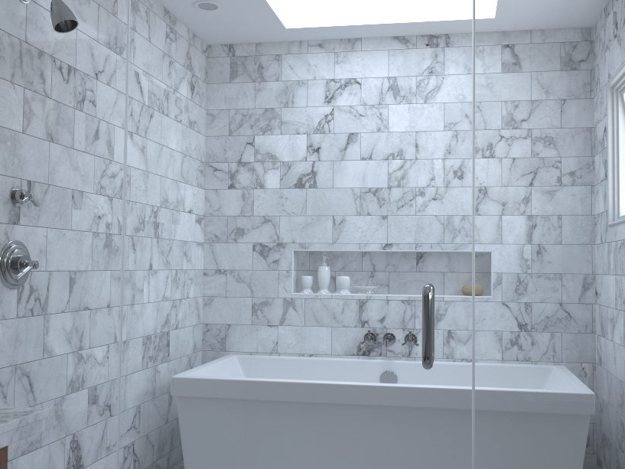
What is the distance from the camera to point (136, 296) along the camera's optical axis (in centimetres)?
512

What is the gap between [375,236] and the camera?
5.80 meters

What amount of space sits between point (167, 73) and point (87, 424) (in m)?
3.18

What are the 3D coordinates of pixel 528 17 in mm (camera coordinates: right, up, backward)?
(2011, 2018, -6248)

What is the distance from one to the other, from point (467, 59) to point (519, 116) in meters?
0.76

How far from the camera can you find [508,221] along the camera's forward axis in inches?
227

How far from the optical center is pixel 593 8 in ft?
20.1

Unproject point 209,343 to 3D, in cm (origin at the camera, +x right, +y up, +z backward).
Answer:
(-84, -90, -564)

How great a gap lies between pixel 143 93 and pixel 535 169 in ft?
11.4

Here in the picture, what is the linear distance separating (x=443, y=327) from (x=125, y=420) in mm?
2503

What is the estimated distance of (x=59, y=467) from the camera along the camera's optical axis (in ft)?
13.9

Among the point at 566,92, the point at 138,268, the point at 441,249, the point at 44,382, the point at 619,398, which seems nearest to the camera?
the point at 44,382

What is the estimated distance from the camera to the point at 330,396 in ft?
14.9

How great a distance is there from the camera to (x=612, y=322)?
5.08 metres

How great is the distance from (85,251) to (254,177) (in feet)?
5.84

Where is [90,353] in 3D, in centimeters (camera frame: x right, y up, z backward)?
(-149, -80, -464)

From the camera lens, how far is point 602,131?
5824mm

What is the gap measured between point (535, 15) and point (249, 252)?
11.2 feet

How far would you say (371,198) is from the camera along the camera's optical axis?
5.94 meters

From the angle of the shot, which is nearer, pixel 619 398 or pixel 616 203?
pixel 619 398

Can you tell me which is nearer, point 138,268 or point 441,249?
point 138,268

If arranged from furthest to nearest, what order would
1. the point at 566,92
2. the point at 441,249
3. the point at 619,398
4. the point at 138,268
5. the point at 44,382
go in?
the point at 566,92
the point at 441,249
the point at 138,268
the point at 619,398
the point at 44,382

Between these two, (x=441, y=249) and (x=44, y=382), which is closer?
(x=44, y=382)
